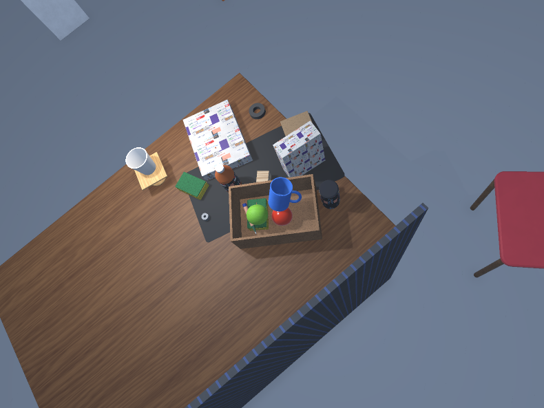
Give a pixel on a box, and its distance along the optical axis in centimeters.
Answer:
(300,150), 128.8 centimeters

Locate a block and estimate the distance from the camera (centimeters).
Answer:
(263,176), 143.9 centimeters

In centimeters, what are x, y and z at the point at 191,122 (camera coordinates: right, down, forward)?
(-33.0, -33.4, 158.1)

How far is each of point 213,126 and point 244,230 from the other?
446mm

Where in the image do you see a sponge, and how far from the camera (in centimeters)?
[192, 186], 149.4 centimeters

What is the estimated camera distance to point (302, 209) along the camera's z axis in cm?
140.9

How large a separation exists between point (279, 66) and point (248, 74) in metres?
0.233

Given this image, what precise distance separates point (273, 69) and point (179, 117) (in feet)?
2.521

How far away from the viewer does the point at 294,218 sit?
55.30 inches

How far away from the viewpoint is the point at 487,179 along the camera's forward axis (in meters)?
2.233

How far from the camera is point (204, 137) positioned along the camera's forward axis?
1.542 m

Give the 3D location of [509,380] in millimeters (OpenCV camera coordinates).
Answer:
(1165, 866, 1896)

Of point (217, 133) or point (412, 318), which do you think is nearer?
point (217, 133)

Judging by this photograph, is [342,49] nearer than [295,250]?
No

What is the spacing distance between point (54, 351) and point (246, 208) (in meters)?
0.890

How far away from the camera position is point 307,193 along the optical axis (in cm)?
142.6

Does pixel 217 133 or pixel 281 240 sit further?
pixel 217 133

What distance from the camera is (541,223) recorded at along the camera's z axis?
5.485ft

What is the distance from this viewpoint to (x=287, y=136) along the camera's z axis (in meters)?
1.288

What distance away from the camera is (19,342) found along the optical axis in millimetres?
1470

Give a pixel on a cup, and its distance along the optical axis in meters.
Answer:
(138,159), 1.501 meters
